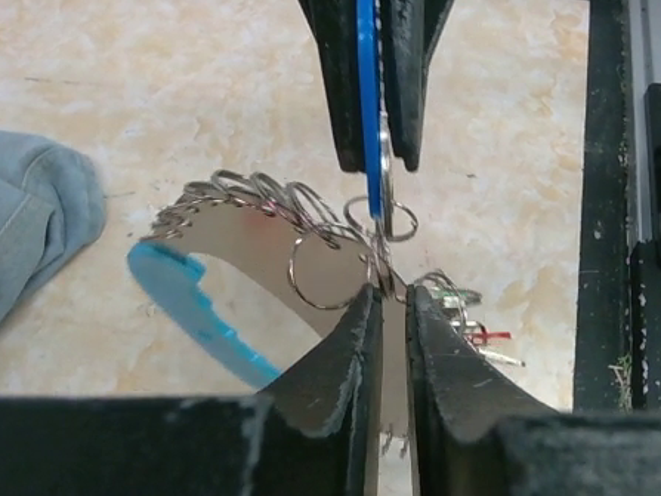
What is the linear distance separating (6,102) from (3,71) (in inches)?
1.69

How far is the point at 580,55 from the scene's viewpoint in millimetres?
518

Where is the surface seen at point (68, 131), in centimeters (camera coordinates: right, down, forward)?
(-20.5, -9.3, 47.4)

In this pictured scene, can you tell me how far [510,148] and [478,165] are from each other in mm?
34

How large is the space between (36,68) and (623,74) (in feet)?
1.755

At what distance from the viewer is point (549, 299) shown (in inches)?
14.55

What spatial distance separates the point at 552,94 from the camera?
19.20 inches

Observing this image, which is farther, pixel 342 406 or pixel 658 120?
pixel 658 120

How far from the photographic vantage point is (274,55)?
1.723 ft

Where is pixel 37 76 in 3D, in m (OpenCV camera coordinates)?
(-0.249, -0.147, 0.515)

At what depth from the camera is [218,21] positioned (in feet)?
1.829

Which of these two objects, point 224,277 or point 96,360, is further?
point 224,277

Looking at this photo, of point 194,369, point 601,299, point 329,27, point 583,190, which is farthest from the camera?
point 583,190

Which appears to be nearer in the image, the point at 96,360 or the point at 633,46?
the point at 96,360

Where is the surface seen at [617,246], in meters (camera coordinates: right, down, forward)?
(0.214, -0.001, 0.410)

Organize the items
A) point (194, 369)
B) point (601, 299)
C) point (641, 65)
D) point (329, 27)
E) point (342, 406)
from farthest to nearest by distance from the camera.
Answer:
point (641, 65) → point (601, 299) → point (194, 369) → point (329, 27) → point (342, 406)

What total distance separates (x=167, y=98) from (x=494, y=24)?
317 mm

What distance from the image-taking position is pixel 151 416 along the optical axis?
0.037 meters

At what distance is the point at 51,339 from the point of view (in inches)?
14.48

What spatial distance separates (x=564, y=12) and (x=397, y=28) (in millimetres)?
545

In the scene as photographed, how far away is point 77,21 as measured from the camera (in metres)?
0.560

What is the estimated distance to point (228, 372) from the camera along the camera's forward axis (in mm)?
350

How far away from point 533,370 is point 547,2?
0.415 metres
